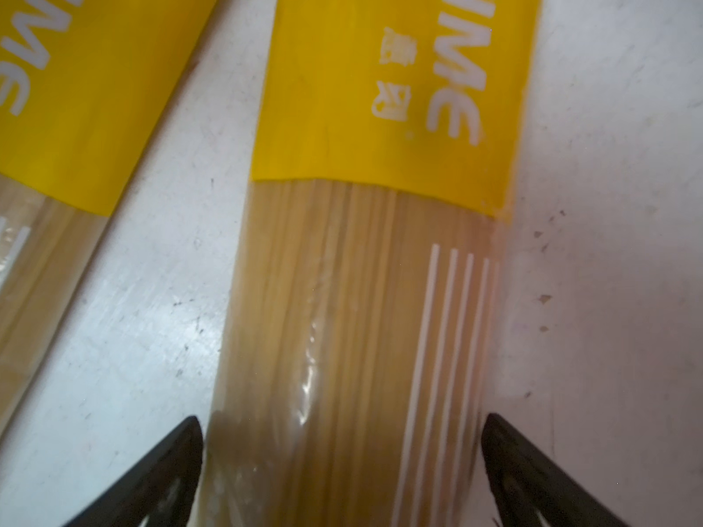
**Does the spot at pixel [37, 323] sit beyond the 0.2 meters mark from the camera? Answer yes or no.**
no

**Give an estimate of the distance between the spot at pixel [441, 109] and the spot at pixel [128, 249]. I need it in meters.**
0.112 meters

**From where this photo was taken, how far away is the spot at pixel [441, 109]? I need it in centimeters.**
7.6 centimeters

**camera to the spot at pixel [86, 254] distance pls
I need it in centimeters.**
9.8 centimeters

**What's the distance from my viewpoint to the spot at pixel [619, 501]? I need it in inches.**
4.0 inches

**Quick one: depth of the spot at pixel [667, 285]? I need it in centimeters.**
10.3 centimeters

